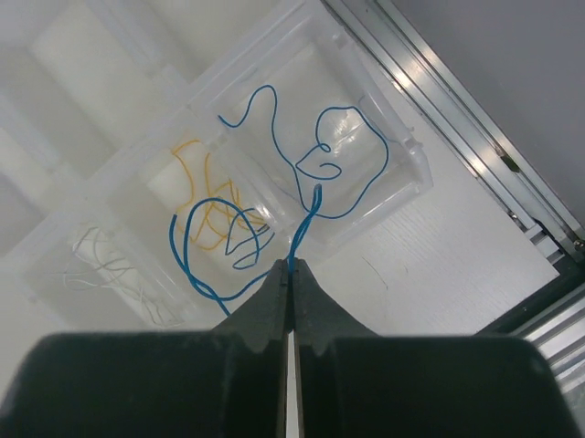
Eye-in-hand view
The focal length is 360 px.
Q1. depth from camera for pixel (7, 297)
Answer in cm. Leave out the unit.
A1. 42.6

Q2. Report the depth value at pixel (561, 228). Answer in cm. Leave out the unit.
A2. 36.7

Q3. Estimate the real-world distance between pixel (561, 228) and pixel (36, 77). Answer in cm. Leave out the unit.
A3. 53.9

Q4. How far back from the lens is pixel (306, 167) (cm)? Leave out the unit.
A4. 34.9

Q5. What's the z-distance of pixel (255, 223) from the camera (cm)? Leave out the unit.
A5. 37.1

